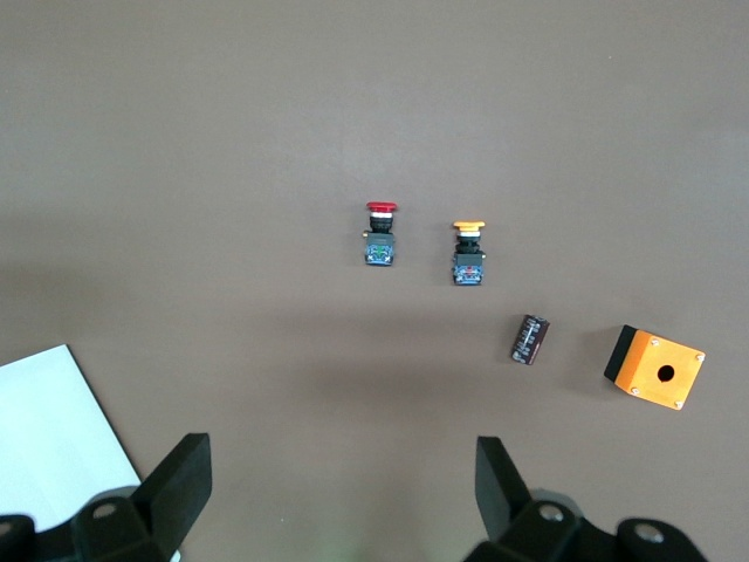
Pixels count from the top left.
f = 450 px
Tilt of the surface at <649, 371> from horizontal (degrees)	2
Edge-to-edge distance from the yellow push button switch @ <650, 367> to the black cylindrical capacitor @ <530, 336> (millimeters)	100
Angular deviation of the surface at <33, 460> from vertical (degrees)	1
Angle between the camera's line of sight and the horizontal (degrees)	81
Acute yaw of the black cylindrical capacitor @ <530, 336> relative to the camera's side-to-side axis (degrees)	68
